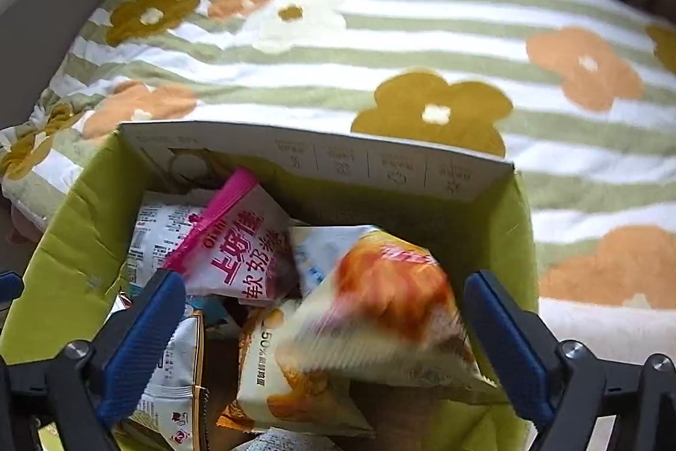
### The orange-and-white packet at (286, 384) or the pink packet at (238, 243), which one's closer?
orange-and-white packet

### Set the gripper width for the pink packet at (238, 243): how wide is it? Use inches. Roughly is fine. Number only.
3

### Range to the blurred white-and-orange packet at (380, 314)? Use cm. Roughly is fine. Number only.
14

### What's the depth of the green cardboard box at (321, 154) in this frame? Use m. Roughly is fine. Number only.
0.23

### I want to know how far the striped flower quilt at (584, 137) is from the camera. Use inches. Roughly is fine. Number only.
20

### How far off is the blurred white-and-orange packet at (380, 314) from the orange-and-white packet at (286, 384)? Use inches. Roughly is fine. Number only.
4

